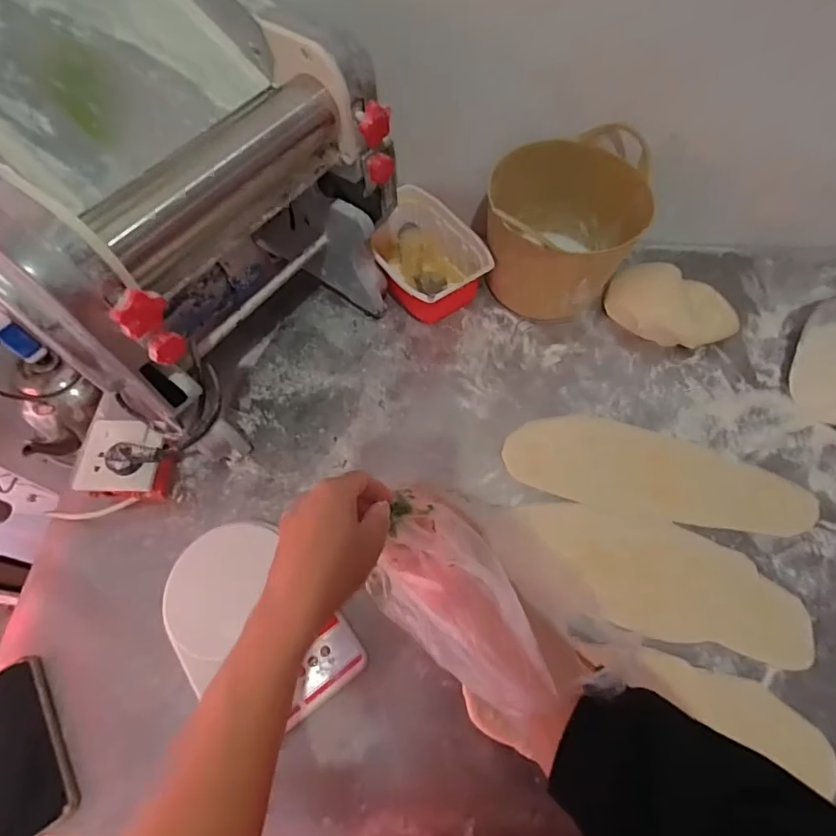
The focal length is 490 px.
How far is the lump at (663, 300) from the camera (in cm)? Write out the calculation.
Edges: (615, 275), (725, 339)
True size ≈ 17.8 cm
Size in the image = sqrt((725 - 615)^2 + (339 - 275)^2) = 127 px
Depth = focal length * true size / size in the image = 490 * 17.8 / 127 = 68.7 cm
